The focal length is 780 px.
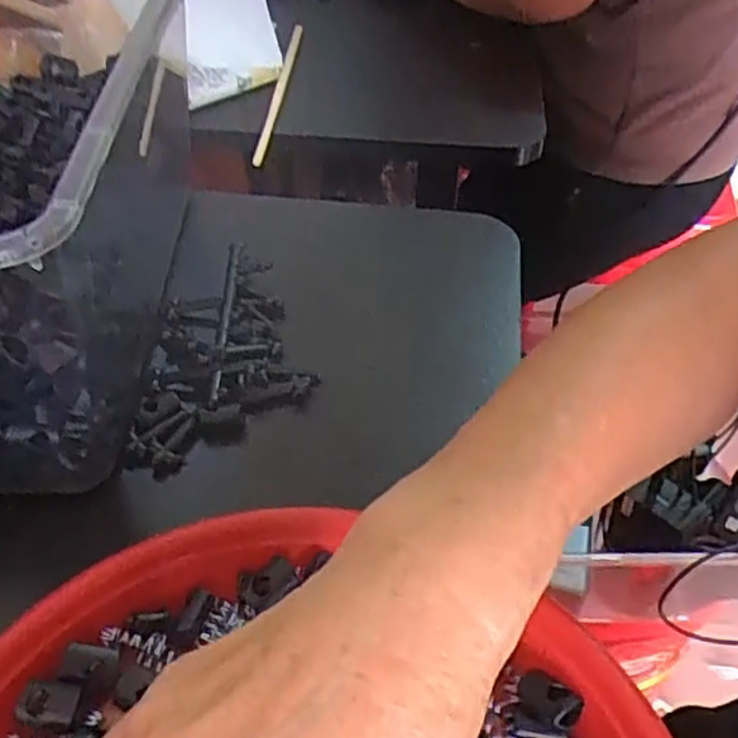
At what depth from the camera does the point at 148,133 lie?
19.08 inches

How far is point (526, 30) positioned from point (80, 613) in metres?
0.613

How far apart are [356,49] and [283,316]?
45.4 centimetres

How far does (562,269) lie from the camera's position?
1.011 metres

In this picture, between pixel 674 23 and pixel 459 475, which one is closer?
pixel 459 475

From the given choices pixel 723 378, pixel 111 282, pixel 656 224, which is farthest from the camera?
pixel 656 224

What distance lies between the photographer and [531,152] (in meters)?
0.550

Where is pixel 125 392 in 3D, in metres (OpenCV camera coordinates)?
(-0.113, 0.011, 0.361)

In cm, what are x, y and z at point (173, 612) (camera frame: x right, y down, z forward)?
(-7.2, 9.0, 28.8)

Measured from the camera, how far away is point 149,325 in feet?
1.345

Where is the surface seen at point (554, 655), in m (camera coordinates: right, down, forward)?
(0.063, 0.098, 0.266)

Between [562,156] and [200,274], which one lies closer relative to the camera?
[200,274]

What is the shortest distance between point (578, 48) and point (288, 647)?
68.1cm

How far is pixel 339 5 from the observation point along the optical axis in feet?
2.516

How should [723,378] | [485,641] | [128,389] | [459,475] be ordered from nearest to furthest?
[485,641] < [459,475] < [723,378] < [128,389]

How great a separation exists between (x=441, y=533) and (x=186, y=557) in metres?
0.127

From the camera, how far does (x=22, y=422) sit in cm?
29.4

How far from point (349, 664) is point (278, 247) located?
0.310m

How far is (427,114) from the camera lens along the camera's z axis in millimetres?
782

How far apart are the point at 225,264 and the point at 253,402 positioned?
105 millimetres

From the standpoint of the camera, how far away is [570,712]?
0.818 ft

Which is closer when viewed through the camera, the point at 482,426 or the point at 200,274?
the point at 482,426

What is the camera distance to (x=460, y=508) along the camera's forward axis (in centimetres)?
20.6
